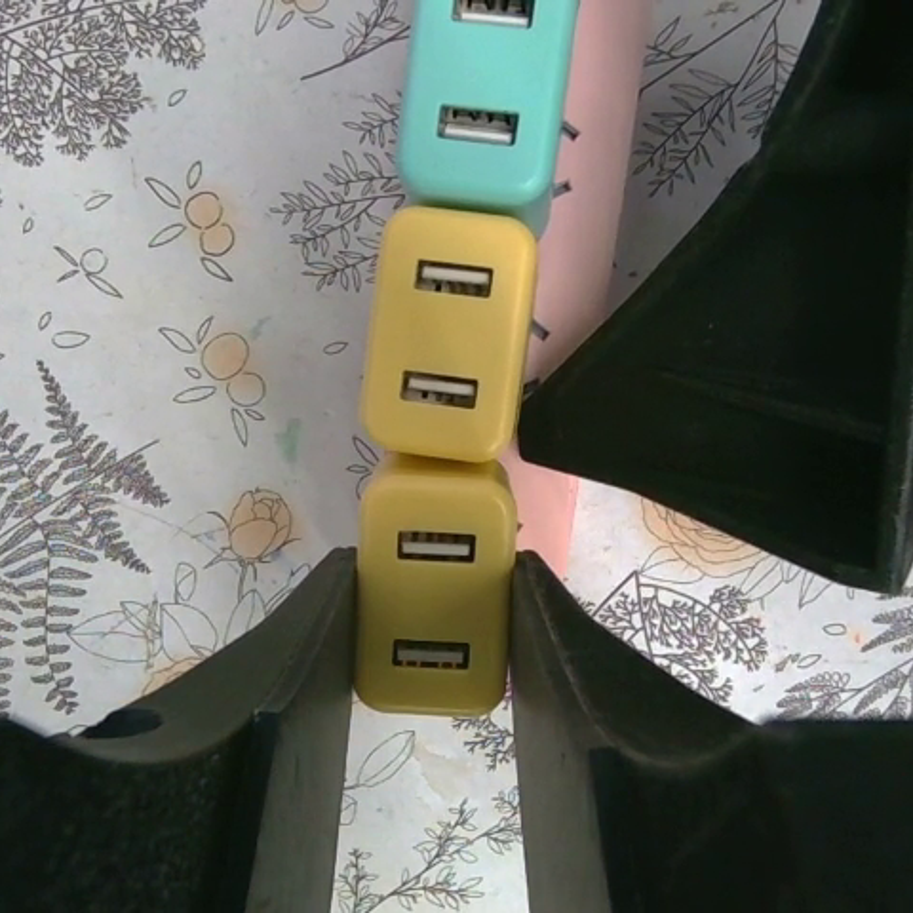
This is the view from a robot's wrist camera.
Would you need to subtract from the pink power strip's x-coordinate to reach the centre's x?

yes

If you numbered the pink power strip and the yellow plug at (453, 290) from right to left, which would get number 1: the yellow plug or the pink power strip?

the pink power strip

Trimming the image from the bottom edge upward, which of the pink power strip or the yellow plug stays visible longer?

the pink power strip

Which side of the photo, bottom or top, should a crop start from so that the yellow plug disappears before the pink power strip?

bottom

